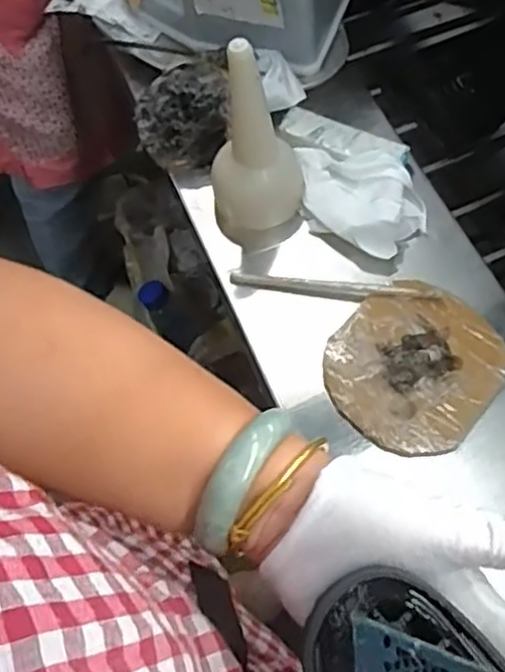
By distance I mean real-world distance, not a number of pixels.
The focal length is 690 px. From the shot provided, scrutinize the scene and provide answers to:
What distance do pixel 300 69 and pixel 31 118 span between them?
478 millimetres

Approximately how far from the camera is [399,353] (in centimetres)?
59.8

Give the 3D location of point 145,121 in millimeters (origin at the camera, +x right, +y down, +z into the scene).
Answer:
(-109, -222, 708)

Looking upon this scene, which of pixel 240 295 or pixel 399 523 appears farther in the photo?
pixel 240 295

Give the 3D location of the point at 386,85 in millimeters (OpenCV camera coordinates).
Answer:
(163, -305, 803)

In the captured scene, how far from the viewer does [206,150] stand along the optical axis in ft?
2.321

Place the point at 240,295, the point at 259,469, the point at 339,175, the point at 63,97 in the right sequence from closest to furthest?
the point at 259,469 < the point at 339,175 < the point at 240,295 < the point at 63,97

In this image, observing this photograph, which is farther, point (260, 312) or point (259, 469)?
point (260, 312)

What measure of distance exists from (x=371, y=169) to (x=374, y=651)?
1.676ft

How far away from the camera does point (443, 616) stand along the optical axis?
264mm

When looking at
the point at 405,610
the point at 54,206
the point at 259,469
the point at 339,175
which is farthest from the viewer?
the point at 54,206

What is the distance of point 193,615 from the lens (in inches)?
12.03

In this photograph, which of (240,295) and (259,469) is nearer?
(259,469)

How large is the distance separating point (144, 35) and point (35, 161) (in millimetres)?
379

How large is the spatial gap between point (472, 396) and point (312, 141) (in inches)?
12.10

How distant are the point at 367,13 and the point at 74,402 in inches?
28.47

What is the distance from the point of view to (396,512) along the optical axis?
27.5 cm

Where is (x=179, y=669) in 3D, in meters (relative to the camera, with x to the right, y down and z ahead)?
(-0.024, 0.114, 0.249)

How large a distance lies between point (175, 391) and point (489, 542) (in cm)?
14.7

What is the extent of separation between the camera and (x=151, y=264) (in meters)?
1.142

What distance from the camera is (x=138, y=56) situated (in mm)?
758

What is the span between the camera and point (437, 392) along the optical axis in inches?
22.95

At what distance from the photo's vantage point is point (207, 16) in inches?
28.82
